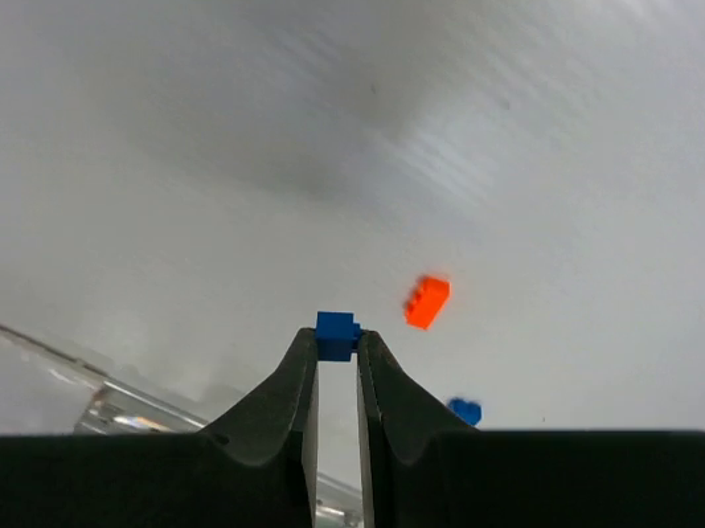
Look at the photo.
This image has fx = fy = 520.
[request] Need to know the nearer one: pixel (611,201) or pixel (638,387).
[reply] pixel (611,201)
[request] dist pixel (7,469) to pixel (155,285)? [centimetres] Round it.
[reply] 22 cm
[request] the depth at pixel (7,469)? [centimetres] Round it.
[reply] 3 cm
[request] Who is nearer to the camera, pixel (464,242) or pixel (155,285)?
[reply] pixel (464,242)
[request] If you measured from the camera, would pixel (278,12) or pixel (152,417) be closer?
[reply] pixel (278,12)
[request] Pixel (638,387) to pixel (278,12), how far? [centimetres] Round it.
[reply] 22 cm
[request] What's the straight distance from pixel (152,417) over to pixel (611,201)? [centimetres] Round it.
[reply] 27 cm
